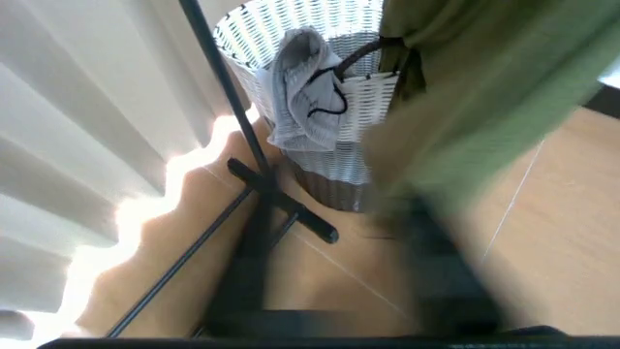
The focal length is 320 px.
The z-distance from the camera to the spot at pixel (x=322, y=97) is 442 mm.
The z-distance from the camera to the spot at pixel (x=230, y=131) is 985 mm.
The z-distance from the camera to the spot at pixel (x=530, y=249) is 710 mm.
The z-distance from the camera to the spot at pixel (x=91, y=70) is 616 mm.
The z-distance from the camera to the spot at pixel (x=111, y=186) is 777 mm.
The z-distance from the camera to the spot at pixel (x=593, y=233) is 710 mm.
